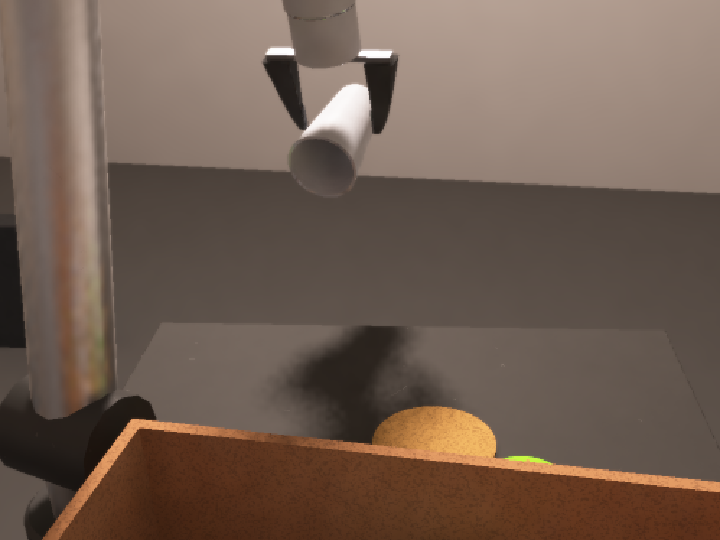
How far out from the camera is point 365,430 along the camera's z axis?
72.8 centimetres

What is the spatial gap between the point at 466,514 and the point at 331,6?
0.447m

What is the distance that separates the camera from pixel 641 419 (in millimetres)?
733

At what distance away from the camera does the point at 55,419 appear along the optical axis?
1.791 ft

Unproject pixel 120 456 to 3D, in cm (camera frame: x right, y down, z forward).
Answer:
(-14.6, 11.4, 51.6)

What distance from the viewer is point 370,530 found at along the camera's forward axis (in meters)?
0.536

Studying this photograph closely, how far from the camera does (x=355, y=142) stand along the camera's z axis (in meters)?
0.819

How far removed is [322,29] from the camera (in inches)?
29.84

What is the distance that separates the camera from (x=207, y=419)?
0.750m

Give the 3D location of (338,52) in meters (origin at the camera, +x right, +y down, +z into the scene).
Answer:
(-0.020, -0.193, 0.774)

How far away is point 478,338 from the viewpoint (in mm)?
861

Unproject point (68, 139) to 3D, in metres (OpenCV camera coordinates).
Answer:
(-0.169, -0.076, 0.498)

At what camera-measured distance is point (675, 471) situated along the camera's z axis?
67.1cm
